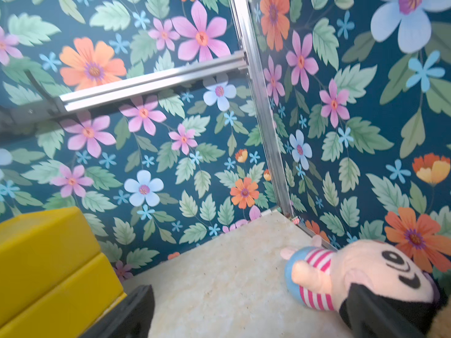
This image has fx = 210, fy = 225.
Is the yellow drawer at column 1, row 268 positioned to the left or right of the gripper in this frame?
[a] right [b] left
Answer: [b] left
What is the remaining forward travel for the fingers to reach the yellow drawer at column 1, row 268?
[a] 93 millimeters [b] 20 millimeters [c] 43 millimeters [d] 9 millimeters
Answer: [a] 93 millimeters
